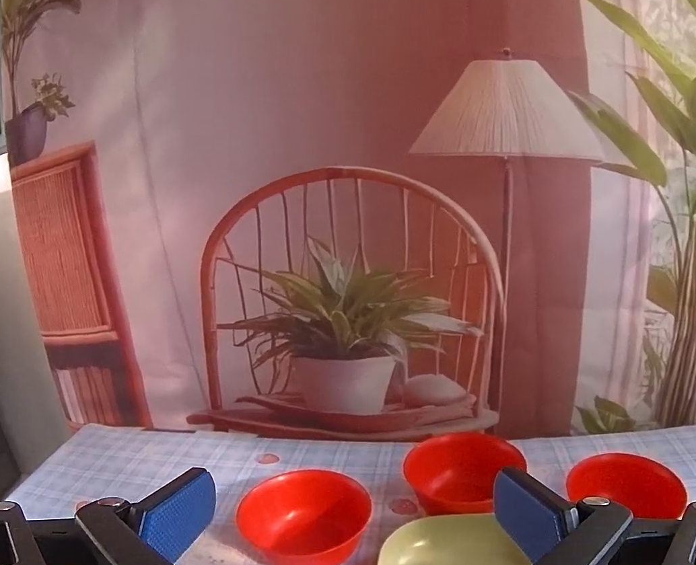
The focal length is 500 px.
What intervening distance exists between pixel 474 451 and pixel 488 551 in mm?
126

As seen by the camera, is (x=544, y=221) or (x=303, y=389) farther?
(x=303, y=389)

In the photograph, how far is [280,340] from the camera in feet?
2.352

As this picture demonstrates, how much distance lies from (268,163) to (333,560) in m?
0.485

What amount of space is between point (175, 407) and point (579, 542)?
2.600 ft

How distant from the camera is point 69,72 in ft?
2.104

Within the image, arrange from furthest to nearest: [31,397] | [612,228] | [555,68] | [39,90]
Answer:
[31,397] → [39,90] → [612,228] → [555,68]

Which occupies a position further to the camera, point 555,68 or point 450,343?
point 450,343

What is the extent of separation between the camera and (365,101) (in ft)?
1.997

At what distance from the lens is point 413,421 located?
71.9 cm

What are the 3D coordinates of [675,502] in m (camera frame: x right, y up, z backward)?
(0.306, -0.193, -0.359)

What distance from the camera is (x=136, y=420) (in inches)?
30.86

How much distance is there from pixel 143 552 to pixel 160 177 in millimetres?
677

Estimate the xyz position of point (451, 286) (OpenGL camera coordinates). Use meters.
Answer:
(0.139, -0.004, -0.665)

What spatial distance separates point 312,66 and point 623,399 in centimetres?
65.3

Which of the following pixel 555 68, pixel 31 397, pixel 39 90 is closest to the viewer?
pixel 555 68

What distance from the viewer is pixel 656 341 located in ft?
2.093

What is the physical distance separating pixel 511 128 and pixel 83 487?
0.703m

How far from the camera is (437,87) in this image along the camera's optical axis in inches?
23.24

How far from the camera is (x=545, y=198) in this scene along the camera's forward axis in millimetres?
611

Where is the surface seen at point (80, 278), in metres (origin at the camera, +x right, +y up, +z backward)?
(-0.430, 0.019, -0.730)

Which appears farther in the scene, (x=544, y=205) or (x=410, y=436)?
(x=410, y=436)

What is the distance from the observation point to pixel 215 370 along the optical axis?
2.463 feet
